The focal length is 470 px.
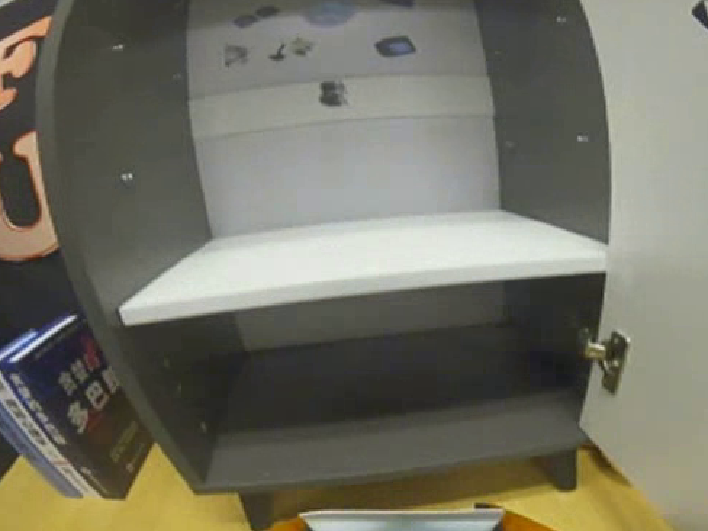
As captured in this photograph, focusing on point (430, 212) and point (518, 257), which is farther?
point (430, 212)

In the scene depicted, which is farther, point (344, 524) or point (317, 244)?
point (317, 244)

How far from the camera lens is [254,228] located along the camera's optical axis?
623 millimetres

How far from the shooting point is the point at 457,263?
14.17 inches

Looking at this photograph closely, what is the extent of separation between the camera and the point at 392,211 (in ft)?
2.063

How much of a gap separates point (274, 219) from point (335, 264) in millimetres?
263

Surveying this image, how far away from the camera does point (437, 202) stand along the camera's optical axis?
24.77 inches

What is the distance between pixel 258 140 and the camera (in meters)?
0.589

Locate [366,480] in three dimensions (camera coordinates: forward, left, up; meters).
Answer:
(0.415, -0.009, -0.237)

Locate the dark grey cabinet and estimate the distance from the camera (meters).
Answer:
(124, 195), 0.370 meters

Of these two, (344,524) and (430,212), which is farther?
(430,212)

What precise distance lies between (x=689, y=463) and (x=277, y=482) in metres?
0.369

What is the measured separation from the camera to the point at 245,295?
33.7 centimetres

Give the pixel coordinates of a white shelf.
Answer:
(361, 264)

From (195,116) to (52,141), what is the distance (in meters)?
0.330

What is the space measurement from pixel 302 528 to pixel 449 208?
0.559 m

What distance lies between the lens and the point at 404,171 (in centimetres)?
61.5

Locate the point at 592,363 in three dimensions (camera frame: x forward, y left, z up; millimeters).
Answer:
(405, -229, -100)

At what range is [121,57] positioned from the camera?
1.196 feet
